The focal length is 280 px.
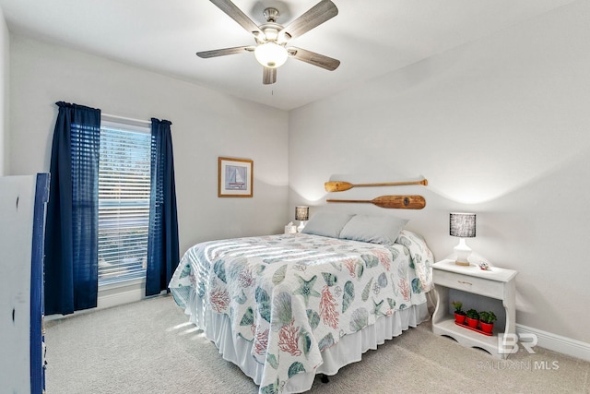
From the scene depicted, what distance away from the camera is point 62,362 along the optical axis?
208 centimetres

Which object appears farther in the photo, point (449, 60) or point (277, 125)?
point (277, 125)

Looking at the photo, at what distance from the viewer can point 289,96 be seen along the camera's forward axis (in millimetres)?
4188

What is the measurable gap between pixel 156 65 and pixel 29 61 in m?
1.10

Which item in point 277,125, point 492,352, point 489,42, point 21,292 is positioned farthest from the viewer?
point 277,125

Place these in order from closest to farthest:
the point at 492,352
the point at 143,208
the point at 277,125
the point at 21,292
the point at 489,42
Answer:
the point at 21,292, the point at 492,352, the point at 489,42, the point at 143,208, the point at 277,125

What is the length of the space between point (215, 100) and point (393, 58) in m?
2.37

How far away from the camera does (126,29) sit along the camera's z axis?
254cm

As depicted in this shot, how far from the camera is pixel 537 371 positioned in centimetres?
198

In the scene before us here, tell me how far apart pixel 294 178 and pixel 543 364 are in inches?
142

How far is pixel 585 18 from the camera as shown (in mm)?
2160

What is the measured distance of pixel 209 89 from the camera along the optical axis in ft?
12.8

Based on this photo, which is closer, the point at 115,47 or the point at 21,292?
the point at 21,292

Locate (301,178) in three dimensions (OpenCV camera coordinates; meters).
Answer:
(0.11, -0.30, 4.65)

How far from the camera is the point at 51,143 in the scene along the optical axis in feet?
9.12

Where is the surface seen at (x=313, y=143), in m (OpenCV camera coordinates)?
(0.30, -0.84, 4.45)

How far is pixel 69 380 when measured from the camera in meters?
1.87

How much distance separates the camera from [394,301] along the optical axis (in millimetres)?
2377

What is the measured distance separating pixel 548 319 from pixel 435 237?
42.1 inches

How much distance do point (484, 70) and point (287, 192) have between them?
314 centimetres

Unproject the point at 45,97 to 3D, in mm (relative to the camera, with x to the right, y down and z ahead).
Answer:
(-2437, -973, 2758)

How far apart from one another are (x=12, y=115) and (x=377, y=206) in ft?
12.7

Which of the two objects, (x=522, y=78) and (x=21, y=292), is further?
(x=522, y=78)
